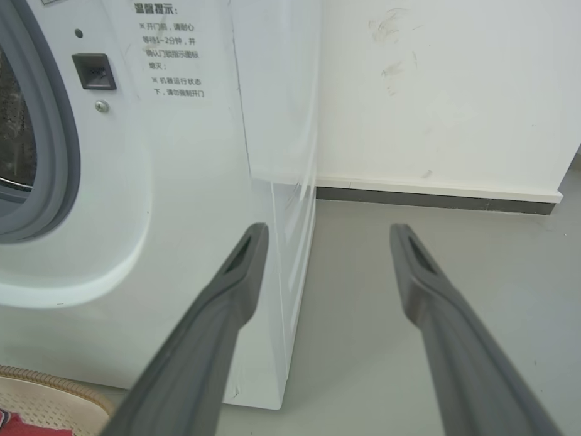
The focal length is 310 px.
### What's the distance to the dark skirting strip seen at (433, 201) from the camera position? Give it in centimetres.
Estimated at 87 centimetres.

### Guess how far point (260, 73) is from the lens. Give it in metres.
0.23 metres.

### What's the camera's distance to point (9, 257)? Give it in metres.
About 0.36 metres.

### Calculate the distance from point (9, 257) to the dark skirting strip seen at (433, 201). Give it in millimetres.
About 896 millimetres apart.

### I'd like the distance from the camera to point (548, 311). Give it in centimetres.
The depth is 58 centimetres.

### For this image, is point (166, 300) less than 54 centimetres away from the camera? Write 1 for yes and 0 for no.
1

